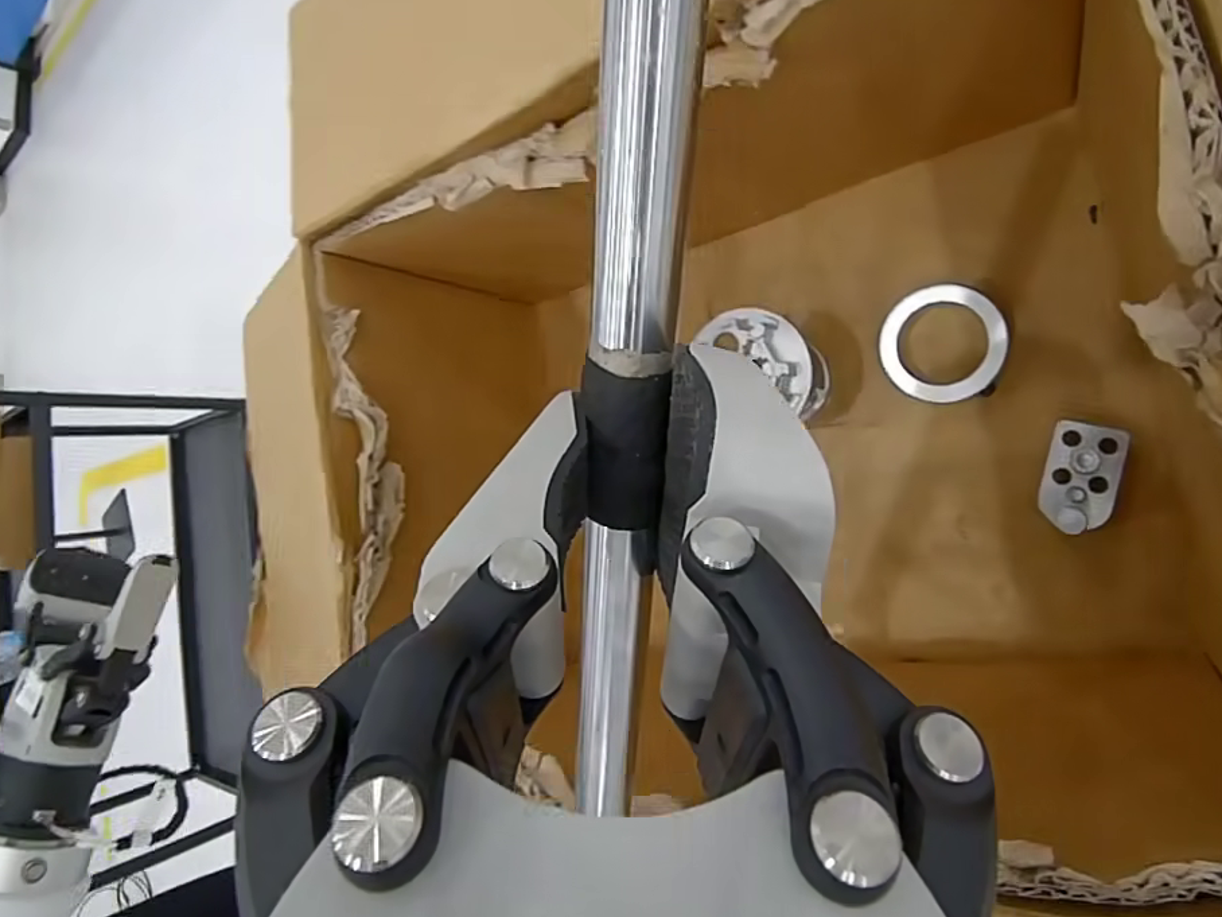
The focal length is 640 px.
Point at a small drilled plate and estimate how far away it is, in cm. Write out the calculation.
Location: (1081, 476)
Edge pixels: (1068, 533), (1095, 424)
Apparent span = sqrt((1095 - 1068)**2 + (533 - 424)**2) = 112 px
Actual span ~ 4.4 cm
Depth = focal length * actual span / apparent span = 640 * 4.4 / 112 = 25.1 cm
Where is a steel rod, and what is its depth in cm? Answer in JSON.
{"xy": [661, 34], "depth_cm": 9.6}
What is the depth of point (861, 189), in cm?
30.7
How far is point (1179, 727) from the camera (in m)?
0.178
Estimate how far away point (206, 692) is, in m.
1.247
